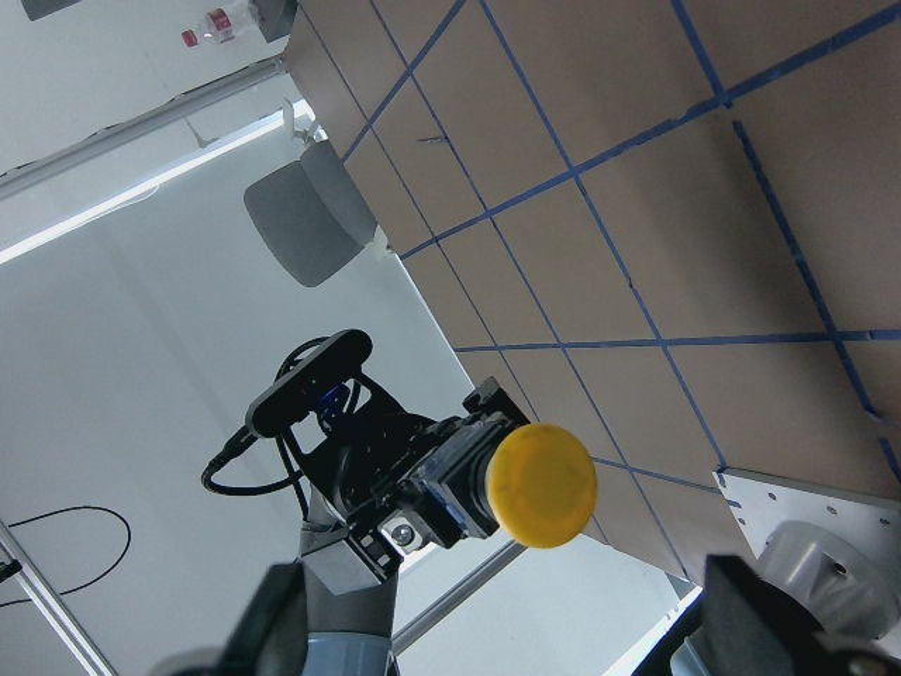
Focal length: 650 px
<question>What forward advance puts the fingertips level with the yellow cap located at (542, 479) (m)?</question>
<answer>0.059 m.</answer>
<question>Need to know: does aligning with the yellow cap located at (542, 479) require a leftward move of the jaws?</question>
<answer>No.</answer>
